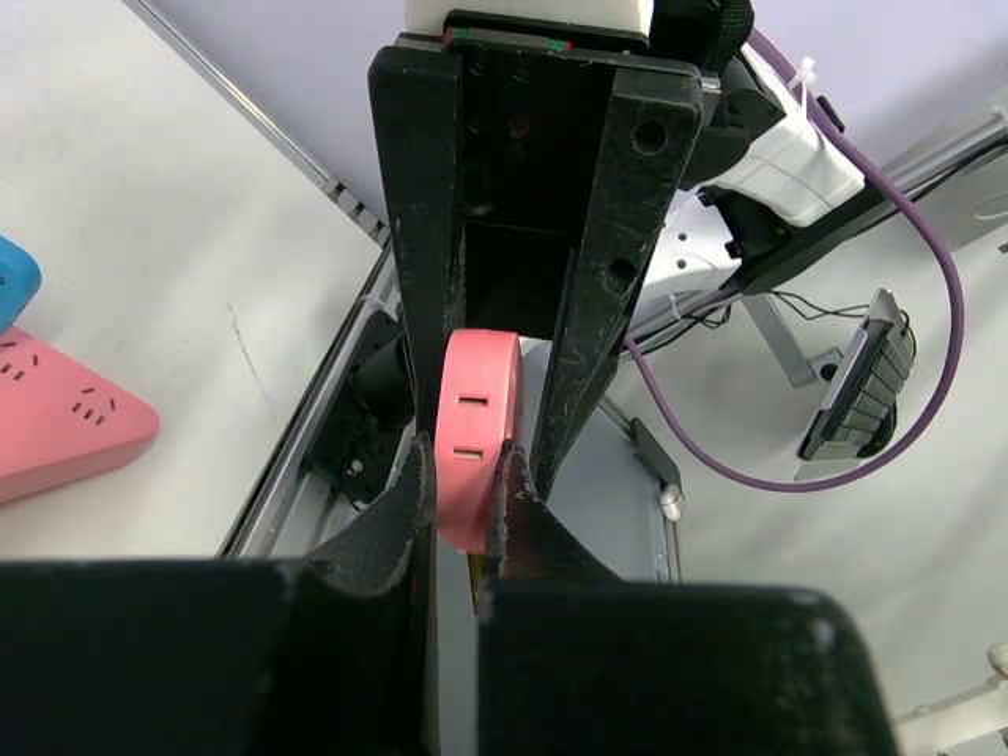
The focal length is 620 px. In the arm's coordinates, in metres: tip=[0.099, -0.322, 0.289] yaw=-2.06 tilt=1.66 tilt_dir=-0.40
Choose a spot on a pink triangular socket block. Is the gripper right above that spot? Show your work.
Pink triangular socket block: pixel (71, 426)
Where the gripper would land: (477, 455)
Error right in the picture ≈ -0.064 m
Error up in the picture ≈ 0.111 m
Picture right, in the arm's axes = (cos(yaw), sin(yaw)) = (cos(-2.06), sin(-2.06)) = (-0.470, -0.883)
Picture up, in the arm's axes = (-sin(yaw), cos(yaw)) = (0.883, -0.470)
Move = error right × picture right + error up × picture up = -0.064 × (-0.470, -0.883) + 0.111 × (0.883, -0.470) = (0.128, 0.004) m
Goal = tip + move = (0.099, -0.322) + (0.128, 0.004) = (0.227, -0.318) m
Length of the move = √(0.128² + 0.004²) = 0.128 m
Lined up (within 0.02 m)? 0.128 ≥ 0.02, so no
